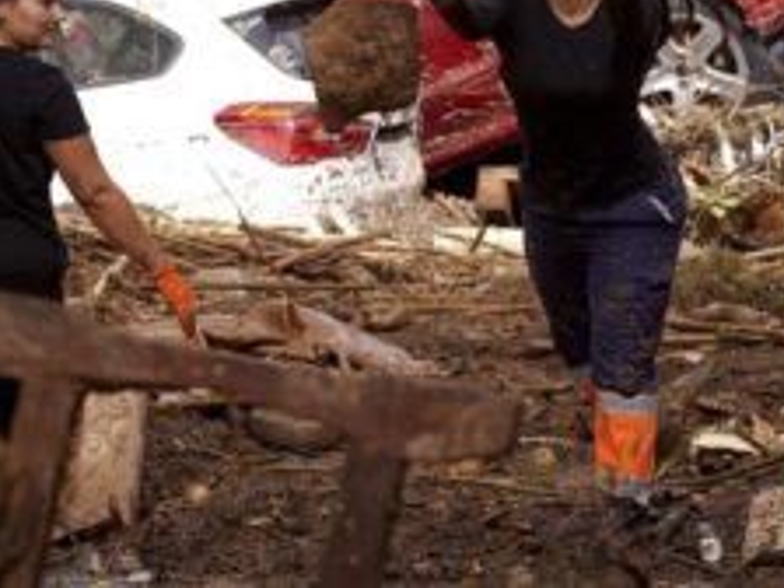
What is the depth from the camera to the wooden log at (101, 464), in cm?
752.7
